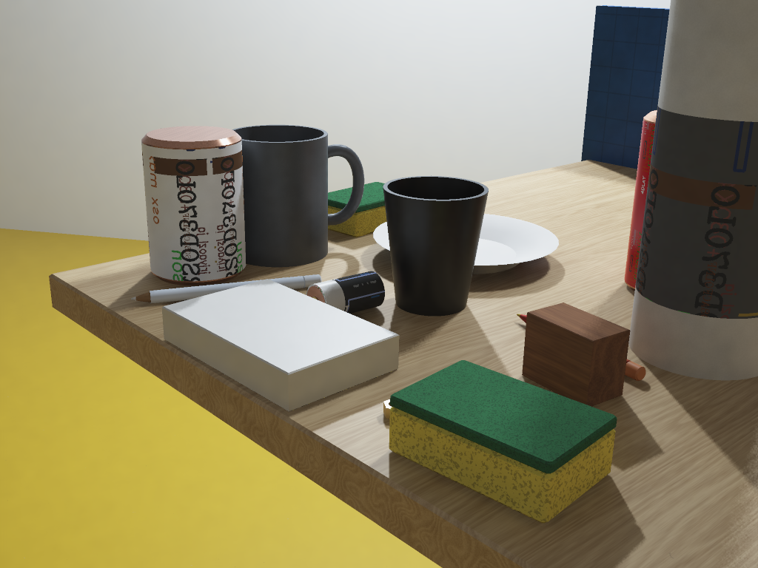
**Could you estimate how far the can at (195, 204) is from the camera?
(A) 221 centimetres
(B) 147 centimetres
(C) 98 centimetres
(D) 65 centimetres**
(D)

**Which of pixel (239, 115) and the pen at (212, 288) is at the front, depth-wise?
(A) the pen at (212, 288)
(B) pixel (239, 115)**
(A)

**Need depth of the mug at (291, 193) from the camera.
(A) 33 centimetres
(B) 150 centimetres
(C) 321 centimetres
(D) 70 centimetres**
(D)

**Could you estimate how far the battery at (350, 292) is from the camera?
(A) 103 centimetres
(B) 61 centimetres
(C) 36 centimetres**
(B)

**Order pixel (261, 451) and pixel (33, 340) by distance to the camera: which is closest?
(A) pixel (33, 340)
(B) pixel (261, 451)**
(B)

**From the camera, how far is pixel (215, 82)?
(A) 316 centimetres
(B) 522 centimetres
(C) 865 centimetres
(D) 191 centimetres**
(A)

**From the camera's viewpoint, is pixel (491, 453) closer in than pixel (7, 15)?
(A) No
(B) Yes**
(B)

